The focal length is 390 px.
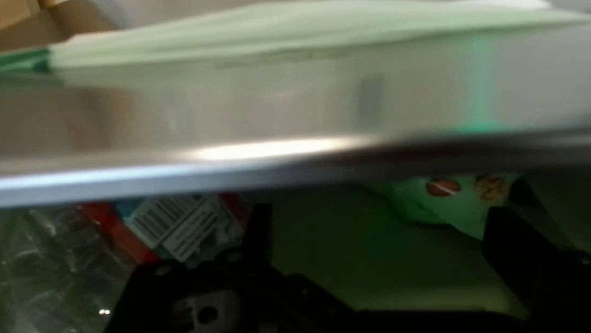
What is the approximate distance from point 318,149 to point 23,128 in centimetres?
5.0

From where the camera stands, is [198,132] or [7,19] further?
[7,19]

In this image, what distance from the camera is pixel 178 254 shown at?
14.6 centimetres

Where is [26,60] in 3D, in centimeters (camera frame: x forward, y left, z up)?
(9.2, 6.1, 2.4)

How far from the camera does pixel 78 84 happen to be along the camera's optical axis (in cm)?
8.0

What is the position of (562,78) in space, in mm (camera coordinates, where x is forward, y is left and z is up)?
(61, -41, 14)

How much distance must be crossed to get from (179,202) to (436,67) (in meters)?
0.106

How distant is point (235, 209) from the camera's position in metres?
0.159

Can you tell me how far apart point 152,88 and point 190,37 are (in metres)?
0.023

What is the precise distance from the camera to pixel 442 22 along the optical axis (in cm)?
8.7

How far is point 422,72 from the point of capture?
0.224 ft

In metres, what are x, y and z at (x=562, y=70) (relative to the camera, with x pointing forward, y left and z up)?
(0.063, -0.043, 0.015)

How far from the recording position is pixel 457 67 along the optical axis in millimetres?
69

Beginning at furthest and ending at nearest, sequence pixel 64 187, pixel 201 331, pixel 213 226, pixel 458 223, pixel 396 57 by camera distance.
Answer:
pixel 458 223 > pixel 213 226 > pixel 201 331 > pixel 396 57 > pixel 64 187

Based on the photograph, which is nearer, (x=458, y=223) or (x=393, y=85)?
(x=393, y=85)

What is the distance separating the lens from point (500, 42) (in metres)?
0.077

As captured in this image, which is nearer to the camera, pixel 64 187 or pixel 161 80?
pixel 64 187

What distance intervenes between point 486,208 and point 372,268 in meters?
0.058

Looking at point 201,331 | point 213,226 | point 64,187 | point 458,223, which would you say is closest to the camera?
point 64,187

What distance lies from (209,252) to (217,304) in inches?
1.59

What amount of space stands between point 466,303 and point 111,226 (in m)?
0.137

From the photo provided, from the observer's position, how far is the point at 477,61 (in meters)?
0.070

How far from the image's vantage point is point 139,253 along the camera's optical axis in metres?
0.141
